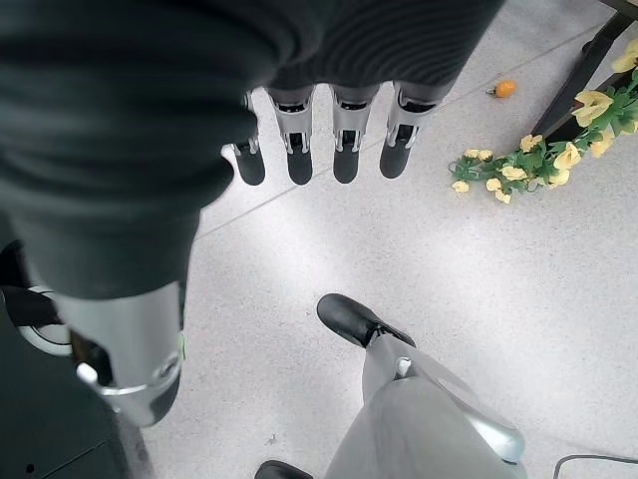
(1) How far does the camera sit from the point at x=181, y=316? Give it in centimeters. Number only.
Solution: 8.0
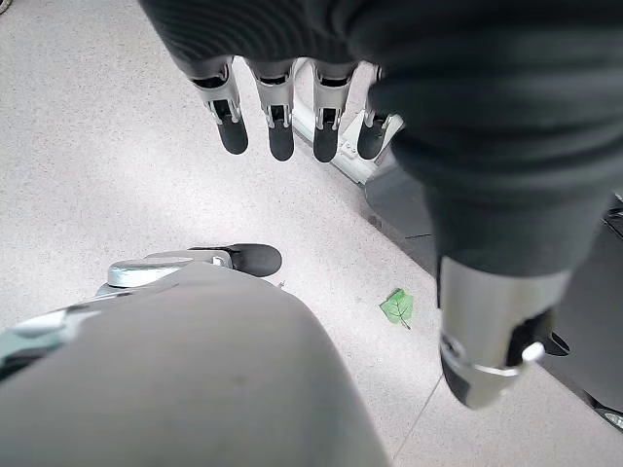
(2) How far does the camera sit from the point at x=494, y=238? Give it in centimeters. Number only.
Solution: 6.4
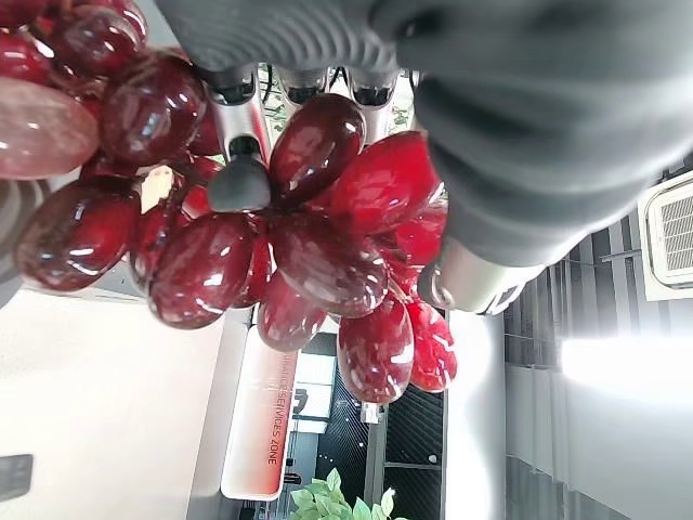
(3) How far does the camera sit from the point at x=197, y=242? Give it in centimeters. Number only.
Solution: 10.8
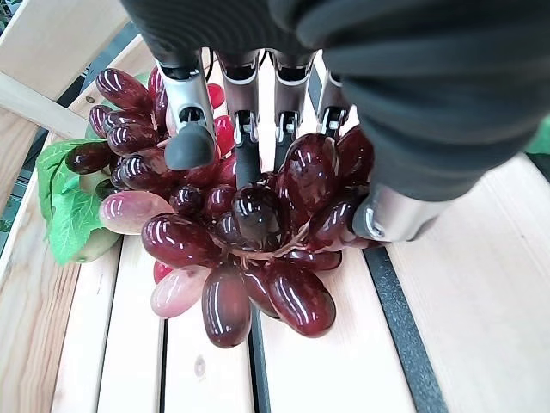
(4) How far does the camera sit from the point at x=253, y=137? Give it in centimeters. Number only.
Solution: 14.9
